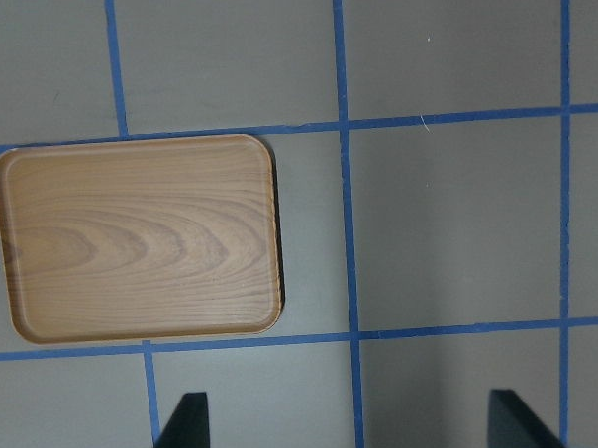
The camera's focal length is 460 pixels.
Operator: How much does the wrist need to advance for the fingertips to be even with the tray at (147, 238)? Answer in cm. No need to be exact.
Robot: In the gripper's forward direction, the gap from the tips to the tray at (147, 238) measures 36 centimetres.
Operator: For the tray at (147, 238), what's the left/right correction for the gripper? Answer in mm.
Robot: I need to move sideways to line up with the tray at (147, 238), and the move is 197 millimetres left.
